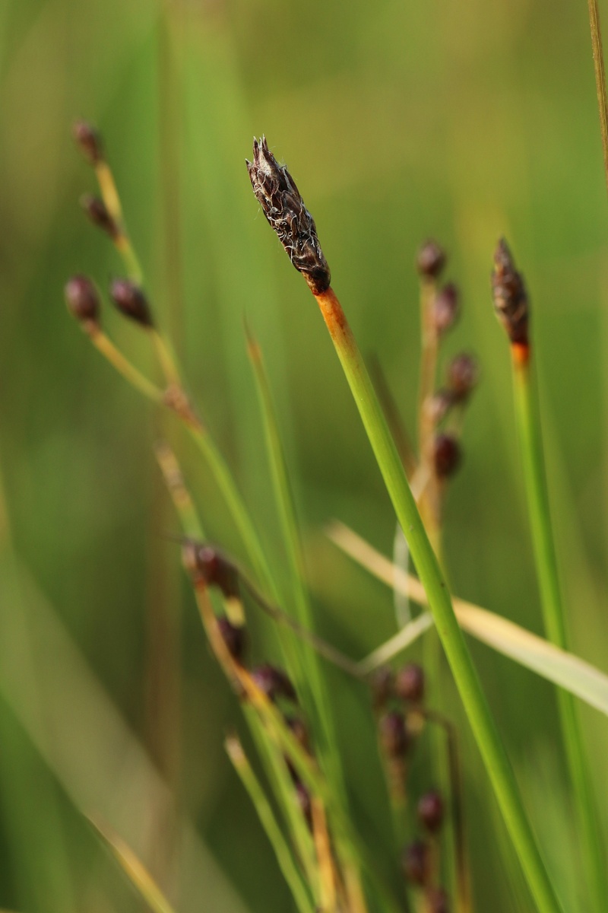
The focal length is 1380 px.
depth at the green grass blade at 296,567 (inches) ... 4.4
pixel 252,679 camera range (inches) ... 4.1
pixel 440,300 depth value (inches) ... 4.7
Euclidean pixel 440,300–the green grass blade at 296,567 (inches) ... 1.0
